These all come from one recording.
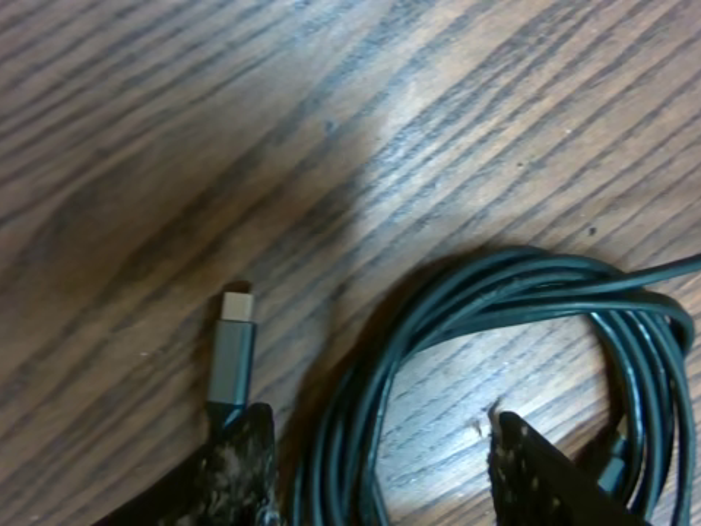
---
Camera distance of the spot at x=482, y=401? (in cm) 14.6 cm
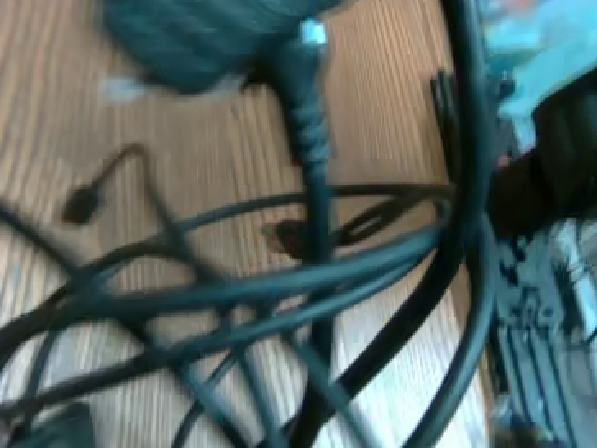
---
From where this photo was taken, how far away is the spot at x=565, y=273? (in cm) 45.2 cm
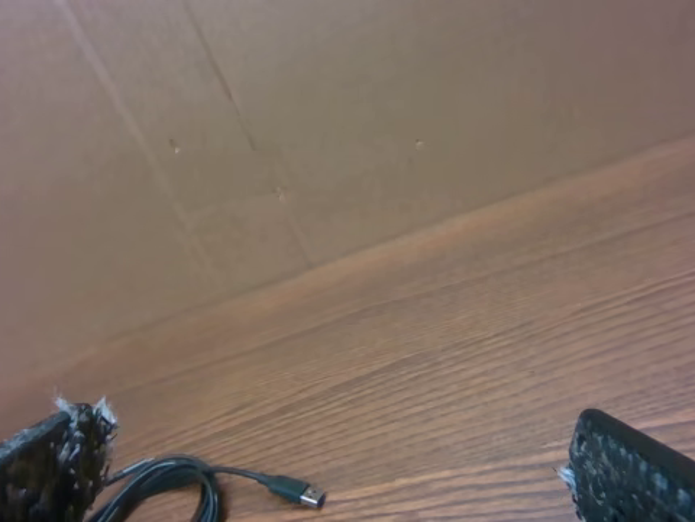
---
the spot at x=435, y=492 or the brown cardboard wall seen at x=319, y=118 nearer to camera The spot at x=435, y=492
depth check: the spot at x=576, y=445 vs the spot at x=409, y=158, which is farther The spot at x=409, y=158
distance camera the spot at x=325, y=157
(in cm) 60.0 cm
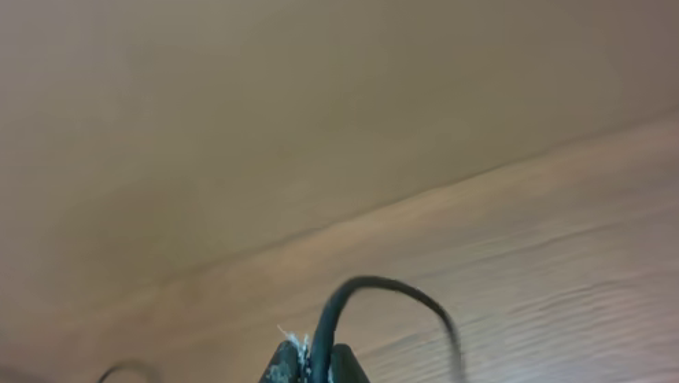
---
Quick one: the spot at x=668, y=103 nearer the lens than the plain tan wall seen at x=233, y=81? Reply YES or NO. NO
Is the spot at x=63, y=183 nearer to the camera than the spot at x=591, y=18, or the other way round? The spot at x=591, y=18
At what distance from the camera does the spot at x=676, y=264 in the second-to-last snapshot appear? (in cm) 37.2 cm
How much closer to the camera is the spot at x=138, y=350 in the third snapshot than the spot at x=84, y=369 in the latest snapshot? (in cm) 17.0 cm
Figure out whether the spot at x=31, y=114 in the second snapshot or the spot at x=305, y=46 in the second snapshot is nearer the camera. The spot at x=305, y=46 in the second snapshot
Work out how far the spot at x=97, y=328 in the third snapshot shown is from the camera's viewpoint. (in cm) 74.5 cm
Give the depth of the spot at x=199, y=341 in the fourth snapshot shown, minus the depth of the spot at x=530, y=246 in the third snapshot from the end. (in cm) 35.2 cm
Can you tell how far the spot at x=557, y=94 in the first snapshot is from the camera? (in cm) 12.5 cm
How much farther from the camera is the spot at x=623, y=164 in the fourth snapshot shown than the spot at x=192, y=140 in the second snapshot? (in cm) 30.2 cm
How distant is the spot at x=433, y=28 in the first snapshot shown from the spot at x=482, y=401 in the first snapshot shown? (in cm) 10.8 cm
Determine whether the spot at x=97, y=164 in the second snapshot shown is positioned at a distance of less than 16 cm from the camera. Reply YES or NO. NO
